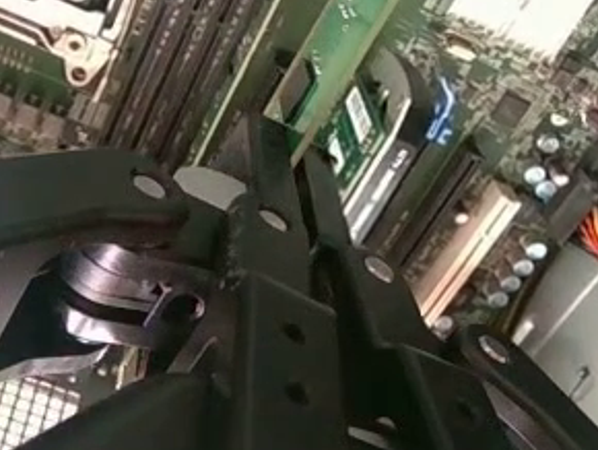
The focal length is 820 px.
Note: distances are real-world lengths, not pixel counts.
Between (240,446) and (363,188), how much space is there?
0.598ft

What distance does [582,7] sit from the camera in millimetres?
288

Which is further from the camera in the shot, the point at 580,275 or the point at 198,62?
the point at 580,275

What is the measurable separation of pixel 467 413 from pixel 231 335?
3.0 cm

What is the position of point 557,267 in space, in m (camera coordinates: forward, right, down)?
(0.350, 0.106, 0.017)

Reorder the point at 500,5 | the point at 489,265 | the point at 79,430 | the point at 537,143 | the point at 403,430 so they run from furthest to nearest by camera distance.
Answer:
the point at 489,265 > the point at 537,143 > the point at 500,5 > the point at 403,430 > the point at 79,430

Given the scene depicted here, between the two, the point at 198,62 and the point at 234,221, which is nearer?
the point at 234,221

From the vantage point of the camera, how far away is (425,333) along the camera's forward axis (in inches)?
4.89

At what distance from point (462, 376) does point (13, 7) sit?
0.230m

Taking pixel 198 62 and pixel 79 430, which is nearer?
pixel 79 430

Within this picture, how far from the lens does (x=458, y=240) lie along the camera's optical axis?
13.33 inches

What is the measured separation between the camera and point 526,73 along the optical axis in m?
0.311

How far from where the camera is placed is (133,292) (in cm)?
11.4

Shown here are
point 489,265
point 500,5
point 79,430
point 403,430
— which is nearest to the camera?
point 79,430

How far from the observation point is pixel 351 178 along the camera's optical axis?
0.827 feet

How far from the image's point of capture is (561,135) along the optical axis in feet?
1.071

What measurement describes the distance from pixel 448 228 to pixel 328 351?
25.2cm

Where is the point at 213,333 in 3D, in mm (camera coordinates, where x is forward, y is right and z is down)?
(100, -11, 13)

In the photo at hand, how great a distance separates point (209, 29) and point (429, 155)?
0.327 ft

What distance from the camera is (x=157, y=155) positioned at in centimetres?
31.4

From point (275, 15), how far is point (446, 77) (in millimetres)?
68

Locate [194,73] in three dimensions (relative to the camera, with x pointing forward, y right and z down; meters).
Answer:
(0.298, -0.039, -0.056)

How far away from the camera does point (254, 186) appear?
13.4 centimetres
